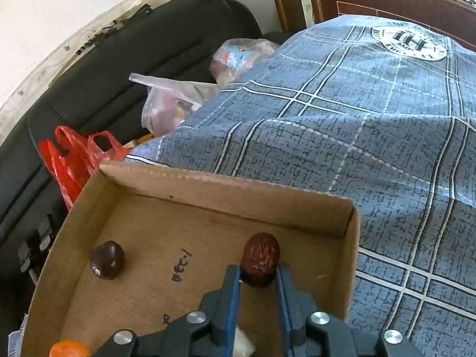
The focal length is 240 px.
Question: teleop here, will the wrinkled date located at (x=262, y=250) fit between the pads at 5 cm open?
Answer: Yes.

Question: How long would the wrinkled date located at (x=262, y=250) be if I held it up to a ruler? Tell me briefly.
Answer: Roughly 3.0 cm.

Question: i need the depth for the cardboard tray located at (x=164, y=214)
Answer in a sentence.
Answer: I'd estimate 17.4 cm.

